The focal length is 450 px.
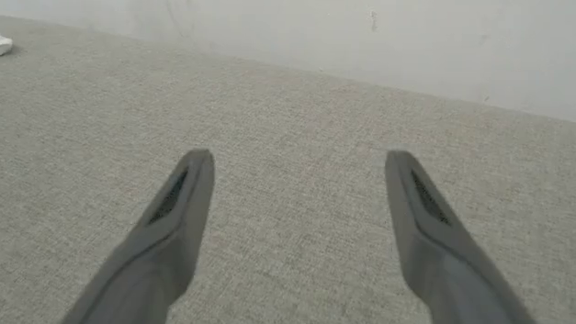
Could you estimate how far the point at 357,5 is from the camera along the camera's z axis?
1.444ft

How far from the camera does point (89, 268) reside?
182 millimetres

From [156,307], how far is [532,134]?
0.825 feet

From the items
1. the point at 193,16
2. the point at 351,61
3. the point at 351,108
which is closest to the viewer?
the point at 351,108

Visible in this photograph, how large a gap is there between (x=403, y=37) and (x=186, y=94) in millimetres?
242

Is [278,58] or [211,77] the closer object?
[211,77]

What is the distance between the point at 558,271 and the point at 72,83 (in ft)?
1.01

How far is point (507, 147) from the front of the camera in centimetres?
25.1

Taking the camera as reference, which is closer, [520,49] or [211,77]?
[211,77]

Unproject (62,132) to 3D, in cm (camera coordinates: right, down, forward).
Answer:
(-12.8, -1.7, 26.1)

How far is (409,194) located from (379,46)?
0.39 m

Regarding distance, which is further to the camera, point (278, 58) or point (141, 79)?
point (278, 58)

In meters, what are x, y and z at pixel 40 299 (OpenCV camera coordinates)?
(-0.089, 0.049, 0.172)

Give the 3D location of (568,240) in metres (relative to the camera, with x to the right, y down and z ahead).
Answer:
(0.117, 0.033, 0.190)

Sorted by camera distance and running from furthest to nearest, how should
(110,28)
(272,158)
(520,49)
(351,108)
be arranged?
(110,28) > (520,49) > (351,108) > (272,158)

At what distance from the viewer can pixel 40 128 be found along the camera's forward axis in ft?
0.87

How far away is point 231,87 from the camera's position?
1.027ft

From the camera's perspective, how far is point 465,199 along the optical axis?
0.21 meters

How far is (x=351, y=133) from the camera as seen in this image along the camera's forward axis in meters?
0.26

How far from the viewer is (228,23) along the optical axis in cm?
52.9

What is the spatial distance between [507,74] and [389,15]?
125 millimetres

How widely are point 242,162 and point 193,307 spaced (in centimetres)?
8.6

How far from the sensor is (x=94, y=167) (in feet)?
0.77
